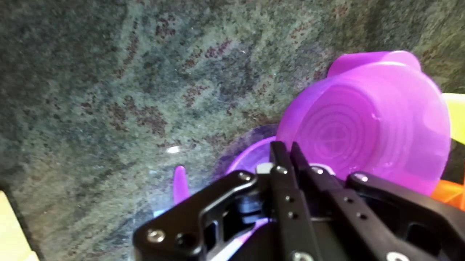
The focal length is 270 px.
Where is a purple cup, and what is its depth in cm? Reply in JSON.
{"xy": [365, 120], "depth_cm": 20.7}
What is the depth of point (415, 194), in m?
0.108
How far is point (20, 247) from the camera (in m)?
0.300
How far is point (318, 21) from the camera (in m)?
0.328
